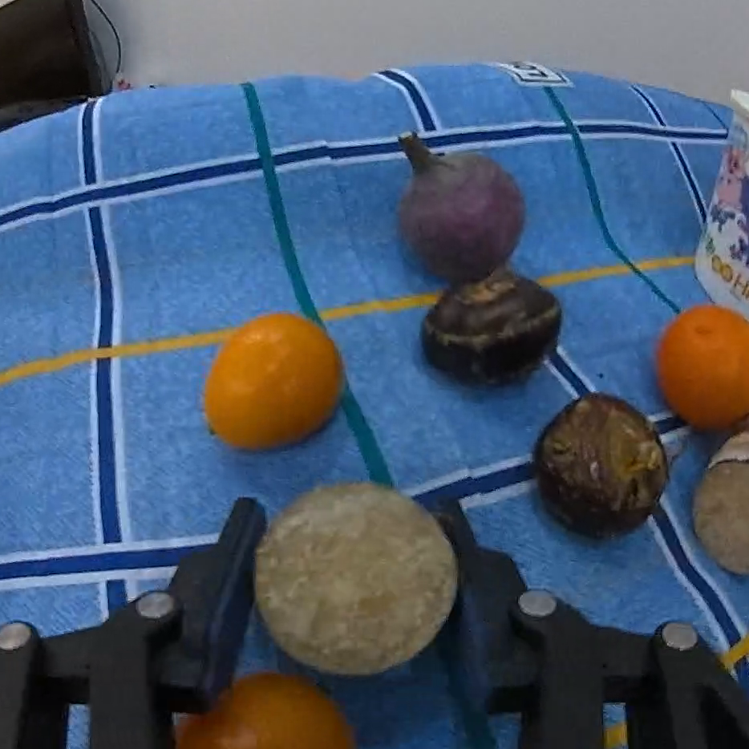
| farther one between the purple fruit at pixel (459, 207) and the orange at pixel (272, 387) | The purple fruit. |
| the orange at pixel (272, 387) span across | 3.8 cm. |
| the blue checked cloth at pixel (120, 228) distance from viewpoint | 18.5 cm. |
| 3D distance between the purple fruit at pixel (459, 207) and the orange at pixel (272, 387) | 9.4 cm. |
